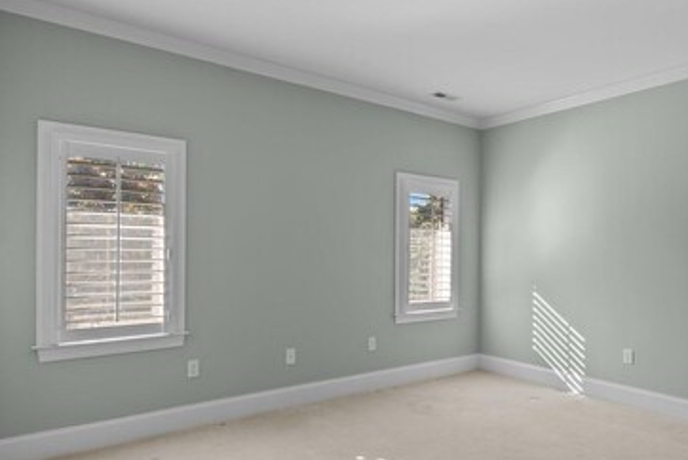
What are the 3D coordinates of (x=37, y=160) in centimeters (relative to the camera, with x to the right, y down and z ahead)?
(-182, -41, 364)

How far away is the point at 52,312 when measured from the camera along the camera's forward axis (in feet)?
12.0

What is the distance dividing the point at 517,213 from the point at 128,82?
12.0 feet

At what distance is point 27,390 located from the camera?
3.57 metres

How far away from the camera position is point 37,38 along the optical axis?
12.2ft

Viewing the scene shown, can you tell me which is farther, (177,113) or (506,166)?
(506,166)

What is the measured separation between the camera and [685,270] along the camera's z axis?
4.14 m

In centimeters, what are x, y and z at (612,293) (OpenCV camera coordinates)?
(236, 56, 466)

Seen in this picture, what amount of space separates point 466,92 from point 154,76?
2.65 meters

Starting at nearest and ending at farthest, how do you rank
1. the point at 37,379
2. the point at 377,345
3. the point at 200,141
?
the point at 37,379
the point at 200,141
the point at 377,345

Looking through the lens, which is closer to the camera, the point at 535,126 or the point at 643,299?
the point at 643,299

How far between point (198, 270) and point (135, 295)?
461mm

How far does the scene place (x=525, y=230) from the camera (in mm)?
5492

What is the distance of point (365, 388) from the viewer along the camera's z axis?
5030 mm

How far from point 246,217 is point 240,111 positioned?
813 millimetres

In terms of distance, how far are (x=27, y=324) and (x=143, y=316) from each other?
660 mm

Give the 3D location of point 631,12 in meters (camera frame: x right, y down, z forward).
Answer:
(1.79, -1.35, 3.37)

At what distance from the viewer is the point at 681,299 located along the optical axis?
4149mm

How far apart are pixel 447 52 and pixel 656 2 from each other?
1459mm

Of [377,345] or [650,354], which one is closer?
[650,354]

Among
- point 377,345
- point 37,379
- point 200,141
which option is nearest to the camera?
point 37,379

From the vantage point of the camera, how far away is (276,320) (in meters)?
4.55

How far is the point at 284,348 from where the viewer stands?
4.58 m
